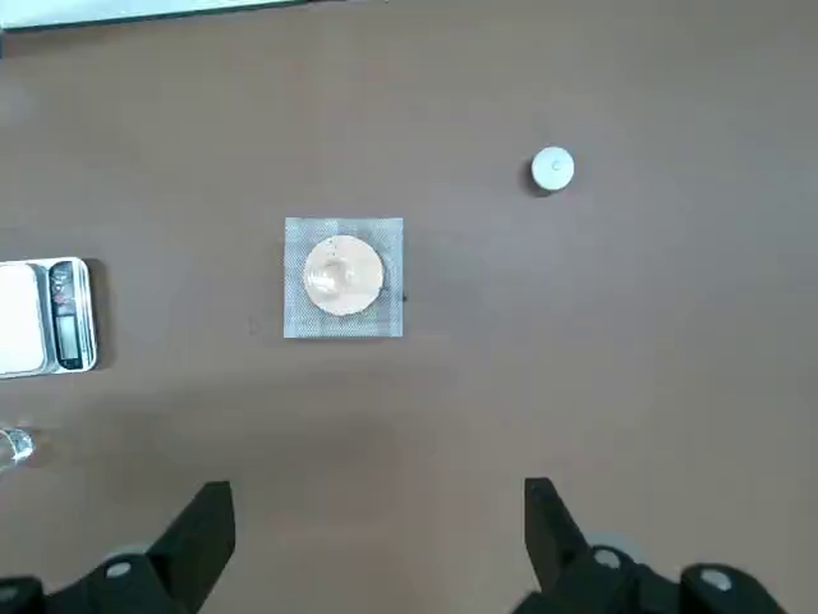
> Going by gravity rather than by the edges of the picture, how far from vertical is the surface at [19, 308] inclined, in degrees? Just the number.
87
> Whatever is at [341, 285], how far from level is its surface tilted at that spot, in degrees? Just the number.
9
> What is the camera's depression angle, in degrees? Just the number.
88
